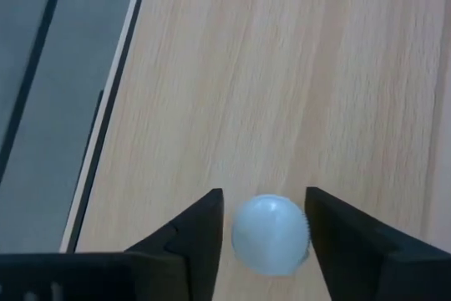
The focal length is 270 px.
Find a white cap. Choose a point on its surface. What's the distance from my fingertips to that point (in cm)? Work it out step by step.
Where the fingertips would meet: at (263, 200), depth ≈ 11.0 cm
White cap: at (271, 236), depth ≈ 8.9 cm
Forward = object depth - fingertip depth = 8.9 - 11.0 = -2.1 cm
Right of the fingertips ≈ 0.1 cm
Down from the fingertips ≈ 0.8 cm
Straight-line distance = √(forward² + right² + down²) = √((-2.1)² + 0.1² + 0.8²) = 2.2 cm
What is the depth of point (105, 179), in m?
0.18
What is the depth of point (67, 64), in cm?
141.5
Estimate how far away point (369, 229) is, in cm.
6.9
